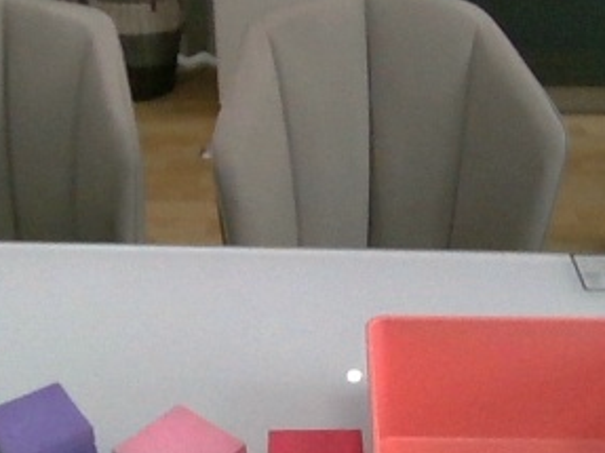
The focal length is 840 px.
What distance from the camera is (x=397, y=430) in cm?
61.9

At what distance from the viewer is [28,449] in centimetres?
52.7

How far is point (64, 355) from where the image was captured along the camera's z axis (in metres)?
0.728

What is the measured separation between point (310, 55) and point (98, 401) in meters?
0.547

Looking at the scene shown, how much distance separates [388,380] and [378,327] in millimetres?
46

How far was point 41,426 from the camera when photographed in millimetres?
546

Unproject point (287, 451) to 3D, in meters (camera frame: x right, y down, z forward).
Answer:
(-0.010, 0.144, 0.523)

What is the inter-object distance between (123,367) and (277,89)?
45.5 cm

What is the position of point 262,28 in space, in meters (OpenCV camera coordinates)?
(-0.049, -0.234, 1.038)

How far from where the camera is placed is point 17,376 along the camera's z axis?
2.293 feet

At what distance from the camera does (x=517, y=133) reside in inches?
40.97

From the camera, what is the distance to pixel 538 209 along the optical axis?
1047 millimetres

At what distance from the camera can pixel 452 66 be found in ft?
3.494

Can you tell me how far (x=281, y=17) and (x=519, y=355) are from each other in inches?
23.46

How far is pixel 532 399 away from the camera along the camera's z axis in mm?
603

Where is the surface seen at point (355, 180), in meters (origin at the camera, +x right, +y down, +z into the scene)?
(0.066, -0.056, 1.082)
